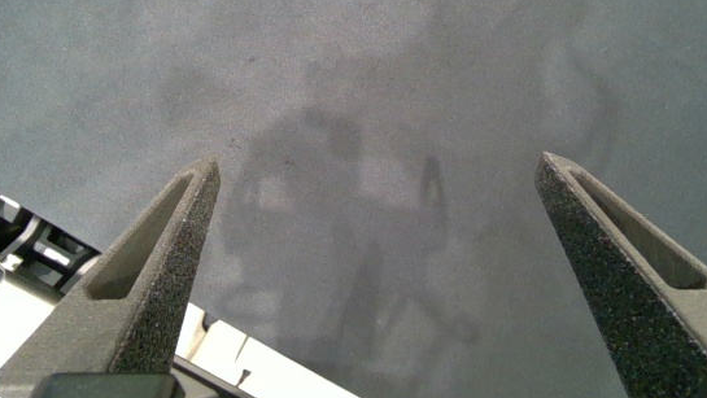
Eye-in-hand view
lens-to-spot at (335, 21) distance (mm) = 223
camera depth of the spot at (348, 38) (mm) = 225
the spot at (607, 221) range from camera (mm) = 95
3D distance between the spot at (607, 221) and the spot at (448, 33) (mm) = 165
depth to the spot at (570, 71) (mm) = 238
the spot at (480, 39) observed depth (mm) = 231
